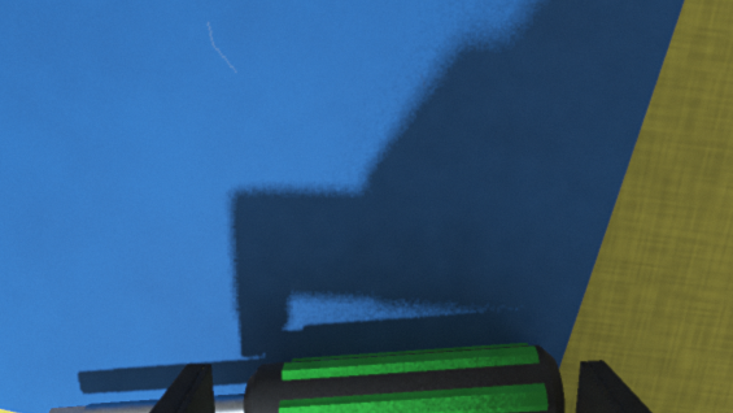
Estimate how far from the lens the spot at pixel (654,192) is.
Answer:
13.4 centimetres
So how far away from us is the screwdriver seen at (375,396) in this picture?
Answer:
12.8 centimetres
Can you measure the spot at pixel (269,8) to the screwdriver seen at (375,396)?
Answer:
9.6 centimetres
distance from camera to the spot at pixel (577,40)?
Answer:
12.6 centimetres
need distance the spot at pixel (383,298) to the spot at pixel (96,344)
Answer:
8.1 centimetres
